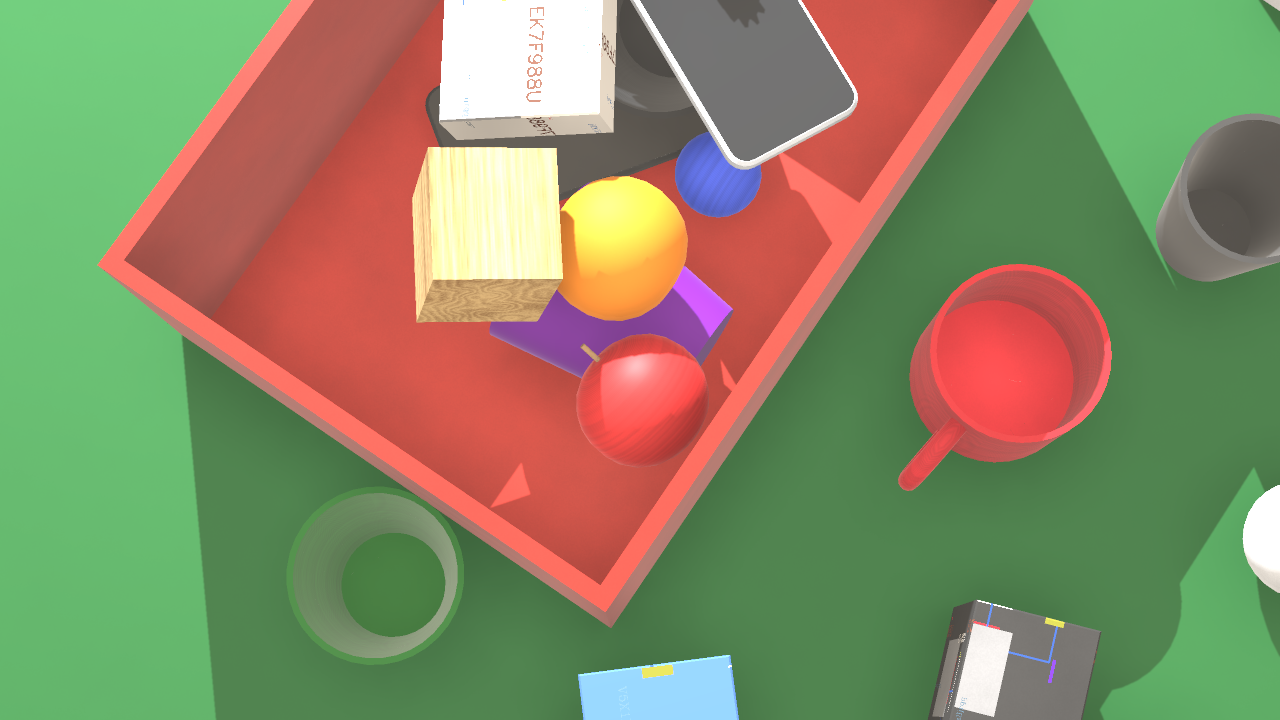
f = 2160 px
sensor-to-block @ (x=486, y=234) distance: 36.0 inches
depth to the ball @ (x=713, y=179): 41.3 inches
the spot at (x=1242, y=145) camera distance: 40.6 inches
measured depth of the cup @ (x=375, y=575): 41.6 inches
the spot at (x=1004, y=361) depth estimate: 42.3 inches
